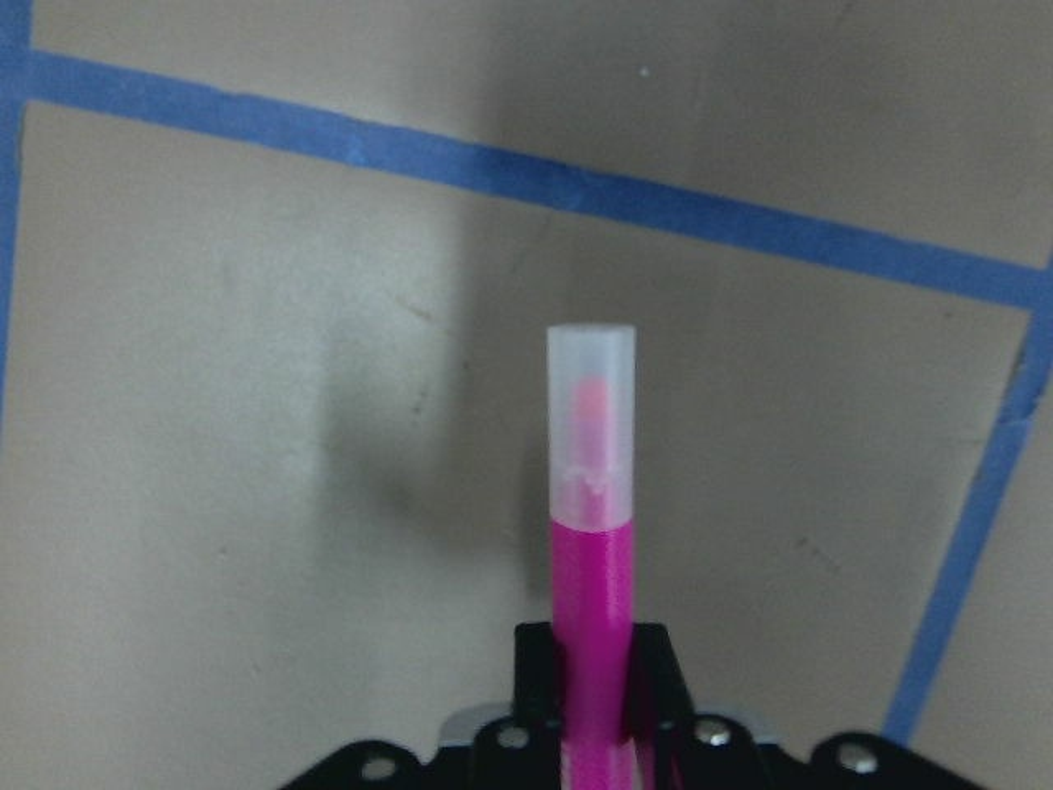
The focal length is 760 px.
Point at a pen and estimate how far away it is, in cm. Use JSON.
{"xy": [589, 354], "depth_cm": 12.9}
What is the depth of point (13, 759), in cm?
18.7
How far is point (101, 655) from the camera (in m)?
0.183
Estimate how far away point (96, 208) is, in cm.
16.0
